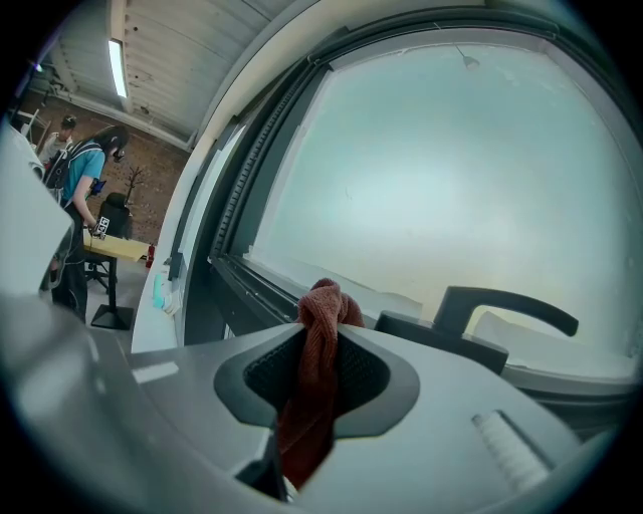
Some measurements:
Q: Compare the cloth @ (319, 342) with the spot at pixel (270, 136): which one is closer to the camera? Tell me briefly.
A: The cloth @ (319, 342) is closer to the camera.
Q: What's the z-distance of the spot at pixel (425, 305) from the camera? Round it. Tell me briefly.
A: The spot at pixel (425, 305) sits about 5 inches away.
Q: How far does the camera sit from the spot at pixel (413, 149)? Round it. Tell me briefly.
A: The depth is 7 inches.
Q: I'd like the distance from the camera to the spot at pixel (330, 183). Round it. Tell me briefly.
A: About 10 inches from the camera.
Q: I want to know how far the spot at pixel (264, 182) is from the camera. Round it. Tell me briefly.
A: I'd estimate 13 inches.
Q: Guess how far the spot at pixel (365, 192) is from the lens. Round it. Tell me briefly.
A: Close to 8 inches.
